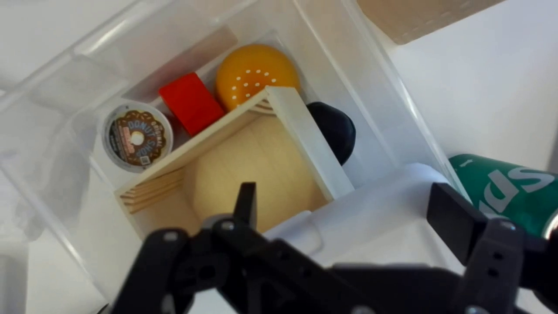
- depth to the spot at (197, 76): 10.2 inches.
- depth of the spot at (520, 146): 11.7 inches.
- the spot at (197, 76) to the spot at (525, 250) dist: 9.2 inches.
- depth to the spot at (525, 250): 4.3 inches.
- true distance the spot at (459, 119) to the spot at (27, 59): 14.7 inches.
- measured depth of the spot at (217, 90): 10.0 inches.
- camera depth of the spot at (459, 119): 11.4 inches.
- the spot at (27, 59) z-depth: 10.4 inches.
